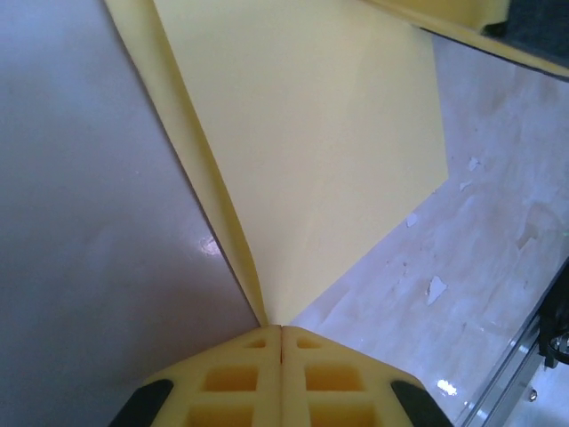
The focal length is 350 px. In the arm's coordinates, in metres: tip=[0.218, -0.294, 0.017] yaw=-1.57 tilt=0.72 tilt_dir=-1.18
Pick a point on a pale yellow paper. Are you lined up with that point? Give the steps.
Pale yellow paper: at (313, 92)
Spot straight below the gripper: (269, 335)
Gap right in the picture ≈ 0.013 m
Gap up in the picture ≈ 0.065 m
Picture right, in the arm's axes = (cos(yaw), sin(yaw)) = (cos(-1.57), sin(-1.57)) = (0.001, -1.000)
Picture up, in the arm's axes = (-sin(yaw), cos(yaw)) = (1.000, 0.001)
Move = gap right × picture right + gap up × picture up = 0.013 × (0.001, -1.000) + 0.065 × (1.000, 0.001) = (0.065, -0.013) m
Goal = tip + move = (0.218, -0.294) + (0.065, -0.013) = (0.283, -0.307) m
Length of the move = √(0.065² + (-0.013)²) = 0.066 m
Lined up (within 0.02 m)? 0.066 ≥ 0.02, so no
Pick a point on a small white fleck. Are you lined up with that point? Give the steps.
Small white fleck: at (412, 220)
Spot straight below the gripper: (269, 335)
Gap right in the picture ≈ 0.064 m
Gap up in the picture ≈ 0.025 m
Picture right, in the arm's axes = (cos(yaw), sin(yaw)) = (cos(-1.57), sin(-1.57)) = (0.001, -1.000)
Picture up, in the arm's axes = (-sin(yaw), cos(yaw)) = (1.000, 0.001)
Move = gap right × picture right + gap up × picture up = 0.064 × (0.001, -1.000) + 0.025 × (1.000, 0.001) = (0.025, -0.064) m
Goal = tip + move = (0.218, -0.294) + (0.025, -0.064) = (0.243, -0.358) m
Length of the move = √(0.025² + (-0.064)²) = 0.069 m
Lined up (within 0.02 m)? 0.069 ≥ 0.02, so no
